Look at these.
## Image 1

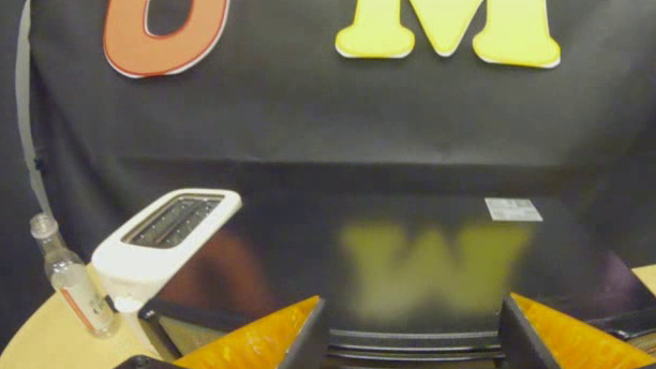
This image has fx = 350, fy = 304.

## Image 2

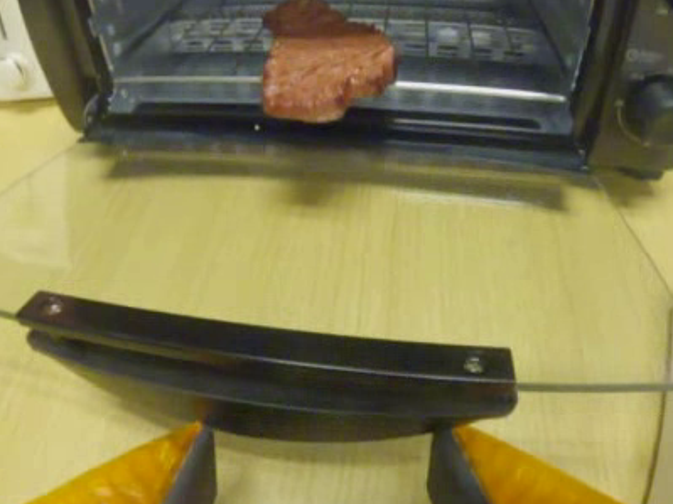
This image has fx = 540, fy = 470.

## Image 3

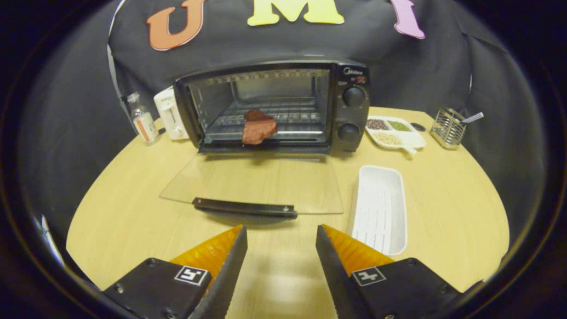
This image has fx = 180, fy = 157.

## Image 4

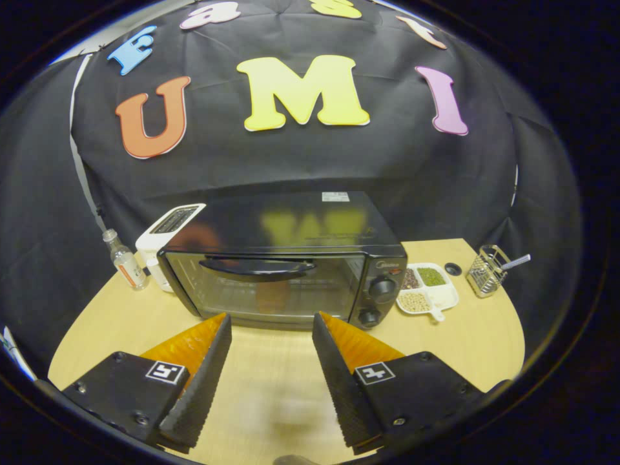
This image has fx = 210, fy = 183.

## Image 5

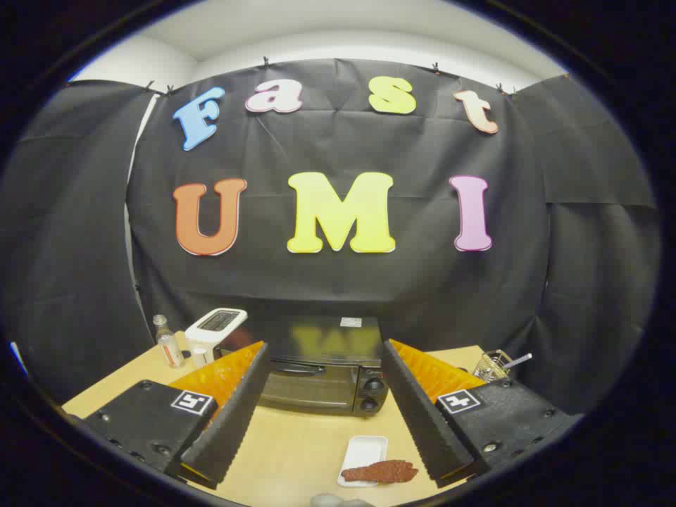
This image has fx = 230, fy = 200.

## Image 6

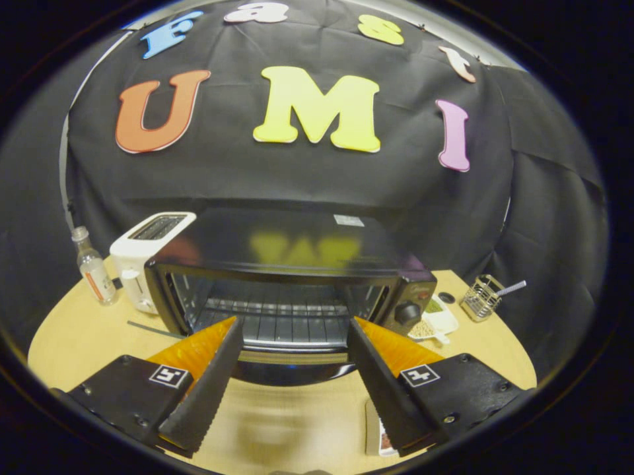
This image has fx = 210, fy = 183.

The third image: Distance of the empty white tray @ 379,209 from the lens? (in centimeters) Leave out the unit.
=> 21.4
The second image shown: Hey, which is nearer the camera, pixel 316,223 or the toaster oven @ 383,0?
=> pixel 316,223
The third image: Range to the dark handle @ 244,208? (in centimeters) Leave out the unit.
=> 19.9
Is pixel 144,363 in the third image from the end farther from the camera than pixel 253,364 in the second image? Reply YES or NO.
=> NO
